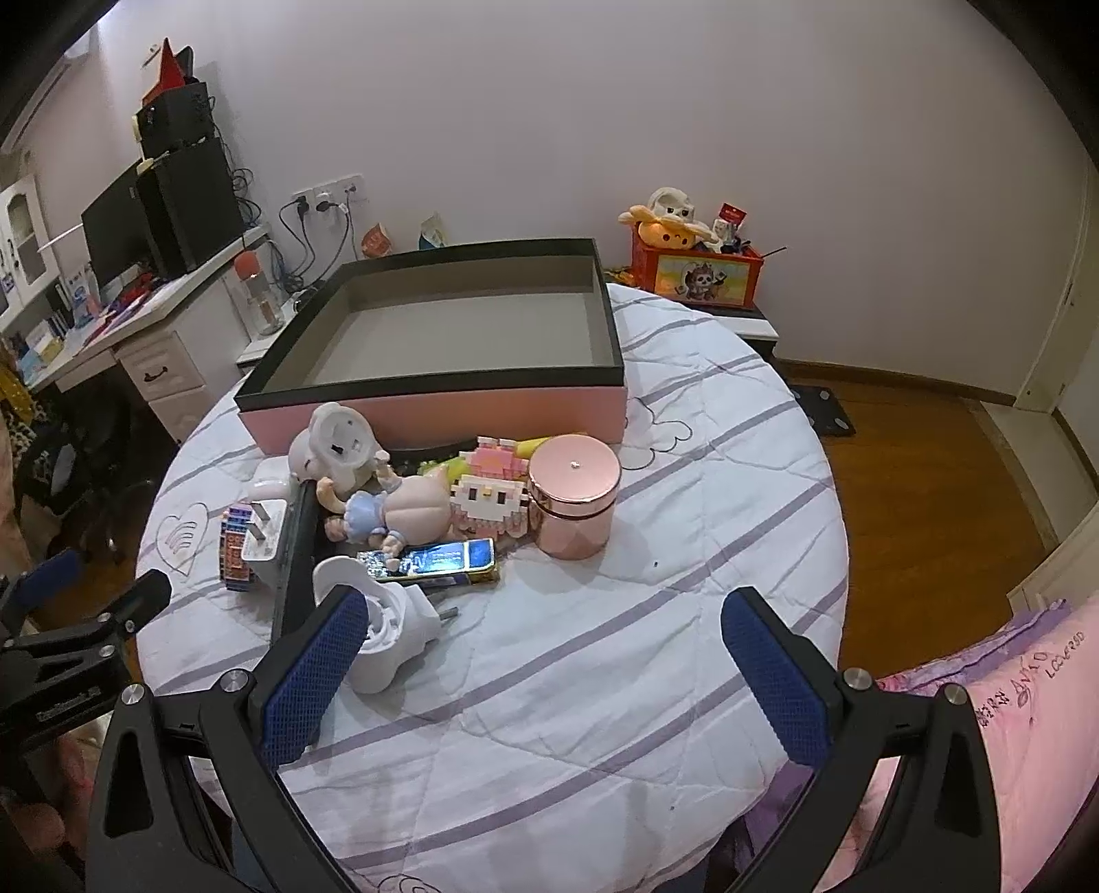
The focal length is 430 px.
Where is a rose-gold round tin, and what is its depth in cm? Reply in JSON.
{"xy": [574, 472], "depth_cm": 20.1}
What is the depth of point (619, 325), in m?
0.373
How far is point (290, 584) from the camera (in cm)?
17.8
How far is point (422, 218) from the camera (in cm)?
105.3
